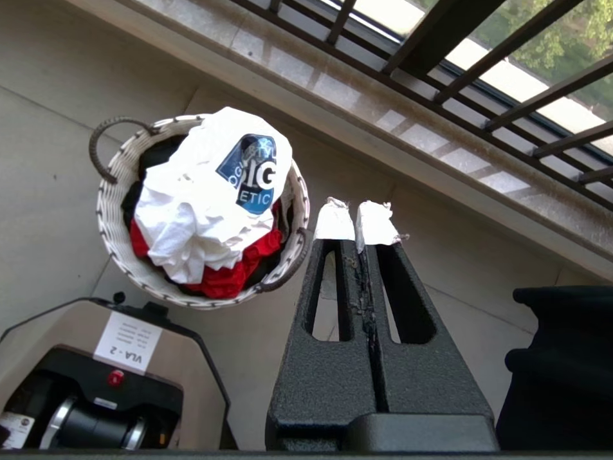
<question>Is the round woven laundry basket at [119, 174] closest to the left or right edge of the photo?</question>
<answer>Left.</answer>
<question>Pushing the white garment at [211, 192] from its right side in the image, would it travel toward the edge or the middle of the photo?</question>
<answer>The edge.</answer>
<question>Hooking the white garment at [211, 192] and towing it rightward across the picture would take it which way, toward the centre or away from the centre?</question>
<answer>Toward the centre.</answer>
